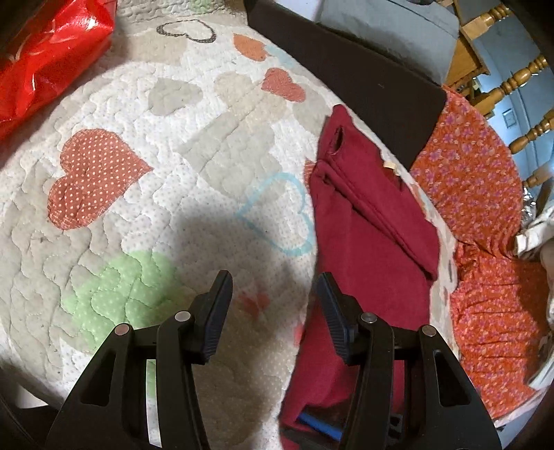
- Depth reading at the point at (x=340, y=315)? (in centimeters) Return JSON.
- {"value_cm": 7.9}
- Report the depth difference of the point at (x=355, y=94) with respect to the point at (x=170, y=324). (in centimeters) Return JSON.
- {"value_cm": 37.0}
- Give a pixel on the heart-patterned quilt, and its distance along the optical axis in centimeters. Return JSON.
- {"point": [194, 145], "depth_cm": 20.0}
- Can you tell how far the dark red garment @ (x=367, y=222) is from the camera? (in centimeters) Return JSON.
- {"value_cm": 30.5}
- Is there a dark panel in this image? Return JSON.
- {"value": true}
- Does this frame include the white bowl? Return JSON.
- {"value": false}
